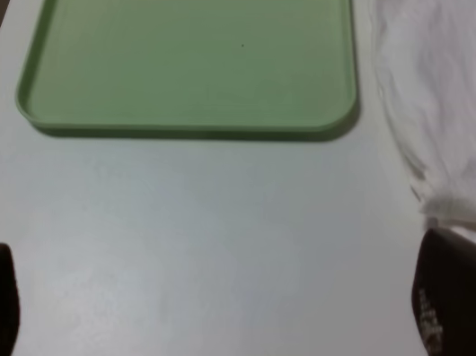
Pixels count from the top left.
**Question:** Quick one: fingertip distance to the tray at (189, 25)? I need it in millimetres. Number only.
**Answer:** 346

